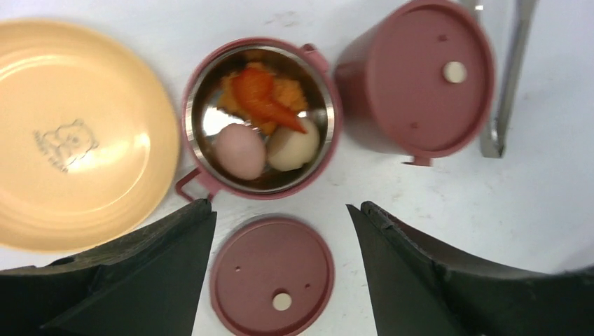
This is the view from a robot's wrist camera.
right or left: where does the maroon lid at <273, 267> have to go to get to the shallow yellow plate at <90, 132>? left
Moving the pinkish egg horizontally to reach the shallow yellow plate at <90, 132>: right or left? left
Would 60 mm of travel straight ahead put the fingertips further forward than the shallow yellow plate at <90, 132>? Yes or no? no
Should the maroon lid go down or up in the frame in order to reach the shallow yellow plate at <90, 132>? up
